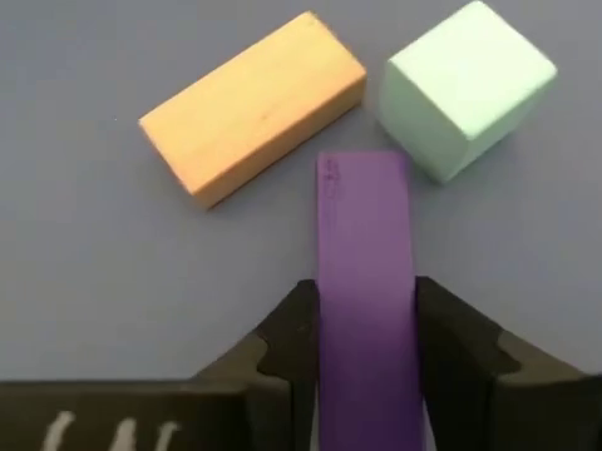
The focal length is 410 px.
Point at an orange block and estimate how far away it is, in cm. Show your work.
Location: (255, 107)
Edges: (170, 167), (343, 45)
Size in pixels = √((343 − 170)² + (167 − 45)²) = 212 px
Physical size ≈ 5.7 cm
Distance = focal length × physical size ÷ size in pixels = 410 × 5.7 ÷ 212 = 11.0 cm
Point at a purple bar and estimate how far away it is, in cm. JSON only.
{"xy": [365, 238], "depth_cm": 10.5}
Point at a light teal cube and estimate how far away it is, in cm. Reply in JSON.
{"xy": [468, 88], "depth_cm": 9.5}
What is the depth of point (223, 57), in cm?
13.3
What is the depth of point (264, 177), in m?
0.122
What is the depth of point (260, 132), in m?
0.106
